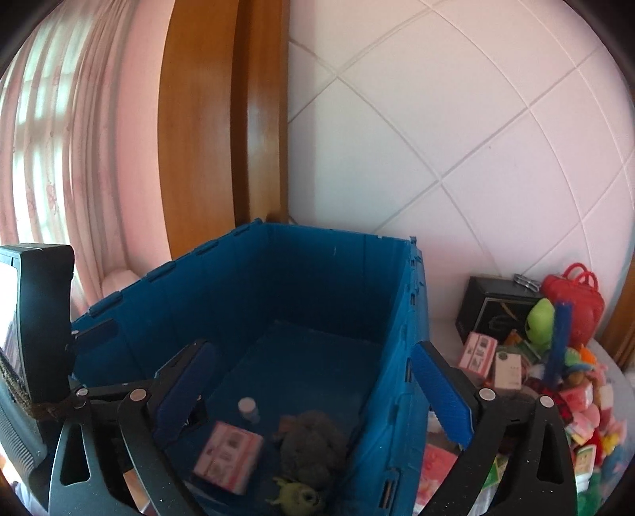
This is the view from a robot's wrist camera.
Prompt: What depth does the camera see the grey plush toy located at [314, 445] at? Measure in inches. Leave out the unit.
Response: 12.3

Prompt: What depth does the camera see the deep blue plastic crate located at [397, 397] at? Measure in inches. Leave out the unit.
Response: 6.5

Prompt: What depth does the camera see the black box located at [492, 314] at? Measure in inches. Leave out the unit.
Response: 21.1

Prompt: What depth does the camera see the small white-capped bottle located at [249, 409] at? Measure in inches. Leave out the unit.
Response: 15.5

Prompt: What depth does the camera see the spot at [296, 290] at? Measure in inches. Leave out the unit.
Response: 26.2

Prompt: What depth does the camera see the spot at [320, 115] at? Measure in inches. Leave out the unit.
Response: 23.2

